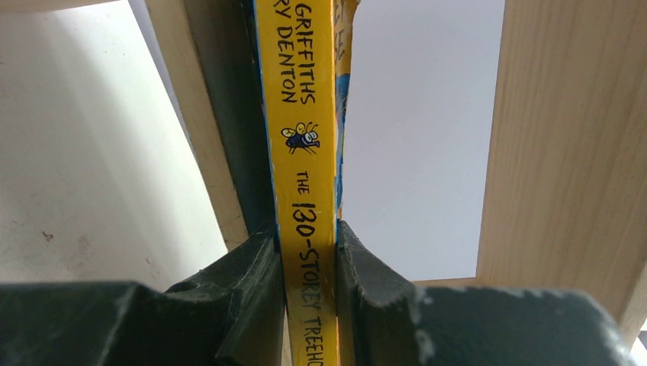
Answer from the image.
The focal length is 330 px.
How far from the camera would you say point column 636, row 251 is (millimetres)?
171 millimetres, roughly.
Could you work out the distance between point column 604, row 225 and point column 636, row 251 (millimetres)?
Looks like 23 millimetres.
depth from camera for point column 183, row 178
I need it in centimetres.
Approximately 52.5 centimetres.
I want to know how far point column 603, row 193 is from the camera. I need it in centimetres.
Roughly 19.0 centimetres.
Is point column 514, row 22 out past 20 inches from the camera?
nope
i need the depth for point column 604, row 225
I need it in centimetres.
Estimated at 19.1 centimetres.
